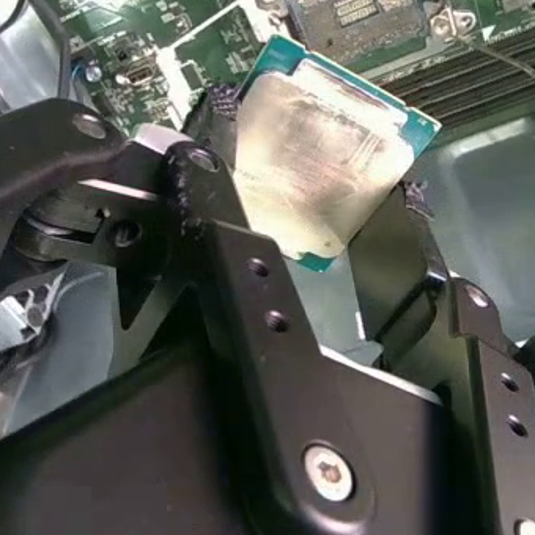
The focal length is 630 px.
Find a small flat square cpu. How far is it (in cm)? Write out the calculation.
Pixel: (324, 172)
Edge pixels: (236, 116), (382, 200)
Span in the image = √((382 - 236)² + (200 - 116)²) = 168 px
Actual span ≈ 4.1 cm
Depth = focal length · actual span / span in the image = 630 · 4.1 / 168 = 15.4 cm
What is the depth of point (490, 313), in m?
0.12
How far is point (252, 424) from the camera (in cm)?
6.4
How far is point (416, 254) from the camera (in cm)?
13.2
